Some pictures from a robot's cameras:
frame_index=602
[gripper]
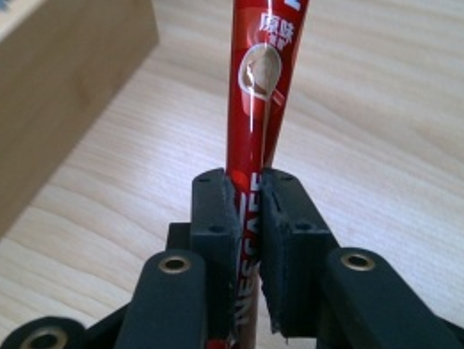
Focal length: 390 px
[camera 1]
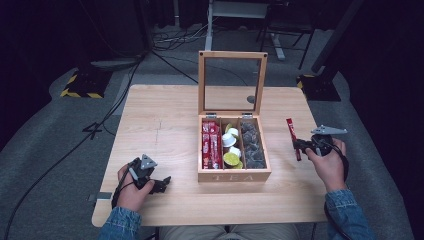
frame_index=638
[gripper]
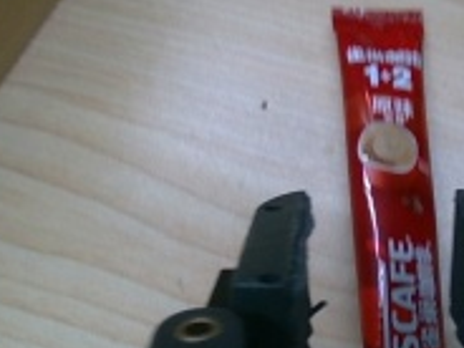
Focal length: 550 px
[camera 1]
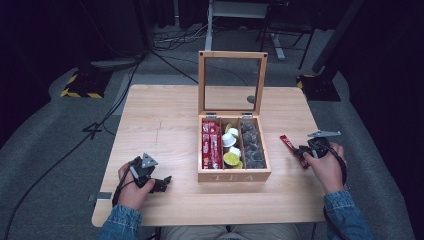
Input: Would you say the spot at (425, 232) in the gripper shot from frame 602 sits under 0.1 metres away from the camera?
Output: No
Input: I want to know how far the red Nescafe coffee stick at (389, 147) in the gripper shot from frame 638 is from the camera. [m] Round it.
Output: Depth: 0.14 metres.
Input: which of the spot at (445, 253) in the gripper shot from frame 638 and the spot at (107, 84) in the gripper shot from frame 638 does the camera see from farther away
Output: Farther: the spot at (107, 84) in the gripper shot from frame 638
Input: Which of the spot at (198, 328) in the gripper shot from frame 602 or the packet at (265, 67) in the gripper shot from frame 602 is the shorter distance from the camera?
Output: The spot at (198, 328) in the gripper shot from frame 602 is nearer.
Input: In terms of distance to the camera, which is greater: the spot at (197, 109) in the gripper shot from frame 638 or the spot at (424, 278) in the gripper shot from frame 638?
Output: The spot at (197, 109) in the gripper shot from frame 638 lies farther out.
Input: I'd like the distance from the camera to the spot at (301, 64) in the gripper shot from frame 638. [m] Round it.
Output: About 0.16 metres.
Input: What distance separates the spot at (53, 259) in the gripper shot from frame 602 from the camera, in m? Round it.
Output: Somewhere near 0.17 metres.
